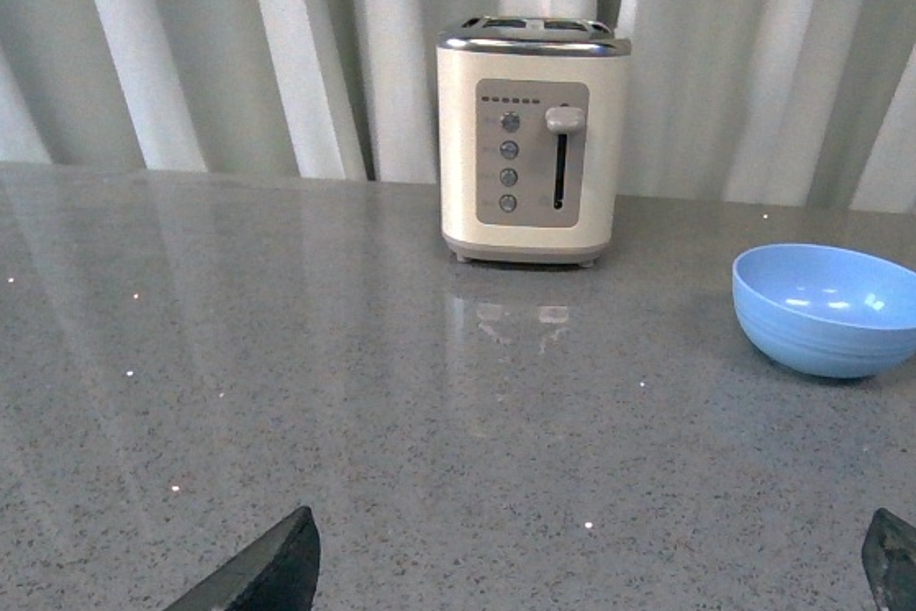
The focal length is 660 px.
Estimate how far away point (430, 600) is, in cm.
26.9
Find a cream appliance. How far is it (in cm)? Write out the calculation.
Position in the image: (530, 89)
Edge pixels: (440, 136), (620, 144)
Size in pixels = sqrt((620 - 440)^2 + (144 - 136)^2) = 180 px
Actual size ≈ 14.2 cm
Depth = focal length * actual size / size in pixels = 660 * 14.2 / 180 = 52.1 cm
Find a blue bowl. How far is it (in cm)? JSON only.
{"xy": [821, 328], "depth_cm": 38.2}
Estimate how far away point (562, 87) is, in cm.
48.2
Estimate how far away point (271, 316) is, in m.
0.48
